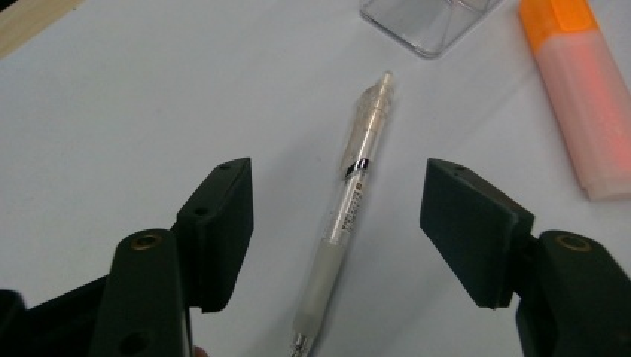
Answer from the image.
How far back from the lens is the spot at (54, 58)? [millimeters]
227 mm

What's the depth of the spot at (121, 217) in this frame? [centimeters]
17.2 cm

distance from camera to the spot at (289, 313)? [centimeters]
14.2 cm

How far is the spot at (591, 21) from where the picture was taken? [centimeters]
15.5 cm

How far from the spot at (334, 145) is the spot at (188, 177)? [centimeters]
8.1 cm

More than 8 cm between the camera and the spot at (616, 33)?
Yes

